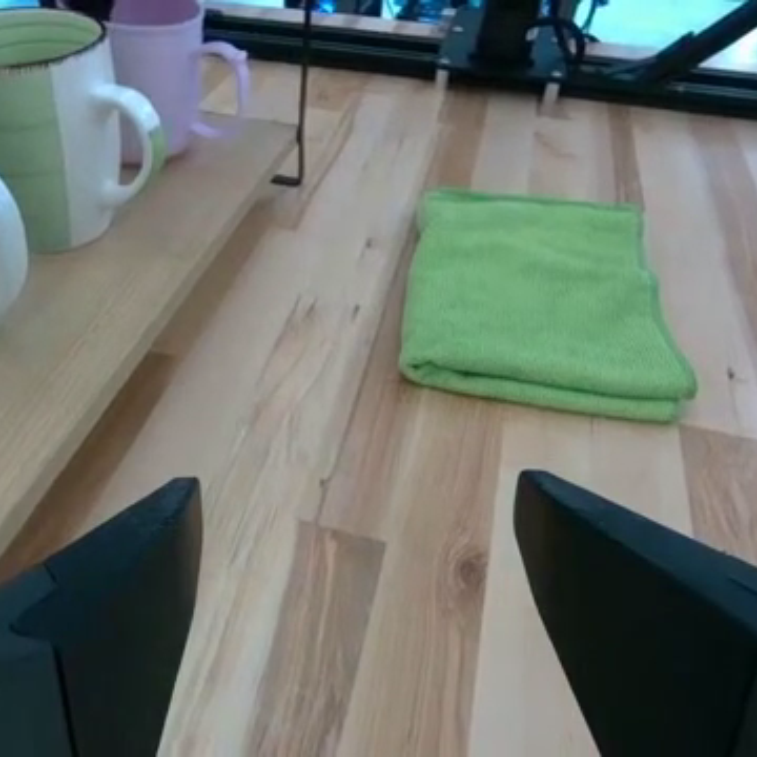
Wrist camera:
vertical aim offset for the pink mug, gripper frame - 0.104 m up
the pink mug L/R of the gripper - left
forward gap from the gripper tips along the gripper's axis to the pink mug - 0.344 m
